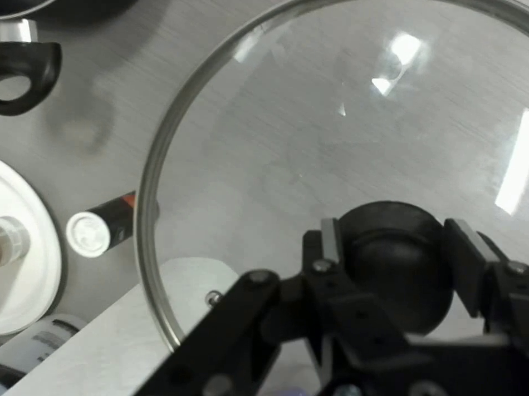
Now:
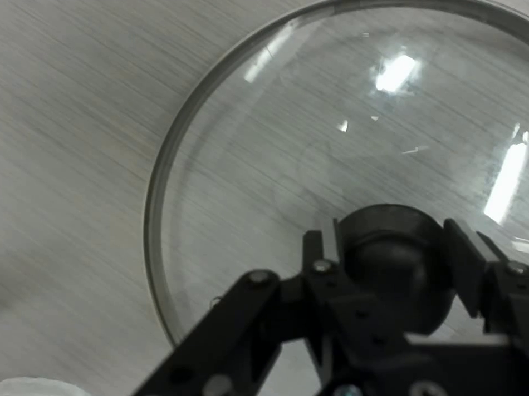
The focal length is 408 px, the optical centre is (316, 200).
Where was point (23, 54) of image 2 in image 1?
[198, 50]
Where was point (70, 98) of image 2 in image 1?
[229, 78]
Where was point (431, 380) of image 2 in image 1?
on the gripper
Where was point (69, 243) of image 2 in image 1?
[223, 169]
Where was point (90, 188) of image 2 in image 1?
[240, 134]
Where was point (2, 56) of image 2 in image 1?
[184, 51]
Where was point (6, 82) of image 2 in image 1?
[185, 68]
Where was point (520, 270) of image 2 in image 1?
on the gripper
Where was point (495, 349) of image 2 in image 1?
on the gripper
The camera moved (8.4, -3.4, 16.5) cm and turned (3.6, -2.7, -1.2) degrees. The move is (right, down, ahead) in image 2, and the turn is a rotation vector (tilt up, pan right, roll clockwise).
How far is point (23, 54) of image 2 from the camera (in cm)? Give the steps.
Match in image 1: (198, 50)
Lens distortion: small
Corrected for the turn = (198, 50) rotated by (-3.6, 2.7, 1.2) degrees = (224, 78)
Shift in x = 224 - 23 = 201 px
Pixels from centre = 224 - 316 = -92 px
Depth = (focal length * move right - pixels from centre * move ahead) / shift = (408 * 8.4 - (-92) * 16.5) / 201 = (3427.2 - (-1518)) / 201 = 4945.2 / 201 = 24.6 cm
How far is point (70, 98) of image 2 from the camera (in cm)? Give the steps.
Match in image 1: (229, 78)
Lens distortion: small
Corrected for the turn = (229, 78) rotated by (-3.6, 2.7, 1.2) degrees = (252, 105)
Shift in x = 252 - 70 = 182 px
Pixels from centre = 252 - 316 = -64 px
Depth = (focal length * move right - pixels from centre * move ahead) / shift = (408 * 8.4 - (-64) * 16.5) / 182 = (3427.2 - (-1056)) / 182 = 4483.2 / 182 = 24.6 cm
